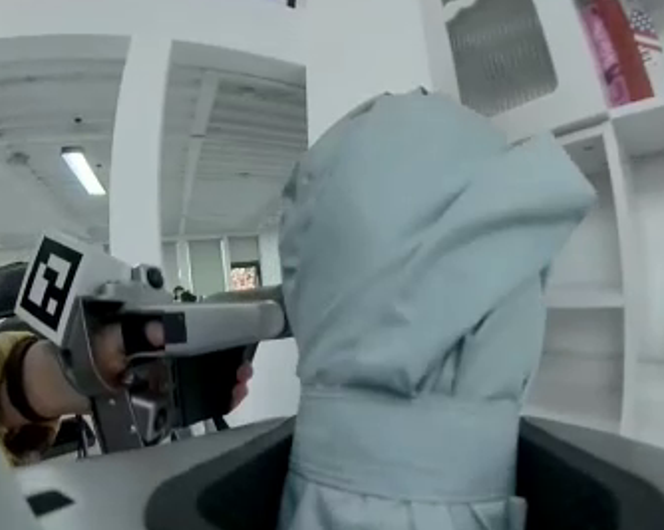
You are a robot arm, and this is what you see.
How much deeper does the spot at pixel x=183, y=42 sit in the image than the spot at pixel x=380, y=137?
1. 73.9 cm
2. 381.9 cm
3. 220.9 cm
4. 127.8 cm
4
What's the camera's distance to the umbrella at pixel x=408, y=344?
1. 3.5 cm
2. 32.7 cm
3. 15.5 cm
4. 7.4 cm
4
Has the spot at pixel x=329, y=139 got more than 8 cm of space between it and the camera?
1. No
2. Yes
2
